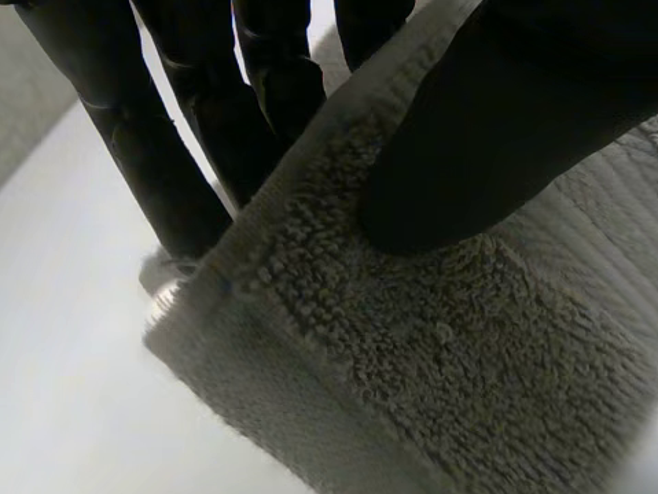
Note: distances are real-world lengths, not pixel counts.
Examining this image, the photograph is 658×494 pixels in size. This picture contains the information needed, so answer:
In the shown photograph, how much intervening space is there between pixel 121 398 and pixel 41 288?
165 mm

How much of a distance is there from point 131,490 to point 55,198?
0.33 m

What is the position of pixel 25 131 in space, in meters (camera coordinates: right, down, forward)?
(-0.345, -0.132, 0.629)

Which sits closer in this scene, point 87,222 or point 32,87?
point 87,222

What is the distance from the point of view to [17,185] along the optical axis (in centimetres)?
59.8

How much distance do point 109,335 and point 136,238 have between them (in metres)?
0.07

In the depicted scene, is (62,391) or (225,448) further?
(62,391)

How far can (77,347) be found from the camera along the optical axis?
34.3cm

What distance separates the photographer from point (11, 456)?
0.32 meters

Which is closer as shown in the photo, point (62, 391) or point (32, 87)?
point (62, 391)

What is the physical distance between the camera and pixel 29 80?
0.62m

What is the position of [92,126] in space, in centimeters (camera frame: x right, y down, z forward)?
(-24.0, -12.2, 56.1)

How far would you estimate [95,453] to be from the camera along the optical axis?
285mm

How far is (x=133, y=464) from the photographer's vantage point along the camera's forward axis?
26.7 centimetres

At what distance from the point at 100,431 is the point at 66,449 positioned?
0.03 metres

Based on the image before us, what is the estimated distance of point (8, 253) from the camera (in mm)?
494

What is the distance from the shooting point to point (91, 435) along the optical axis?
0.965 feet

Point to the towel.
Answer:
[459, 376]
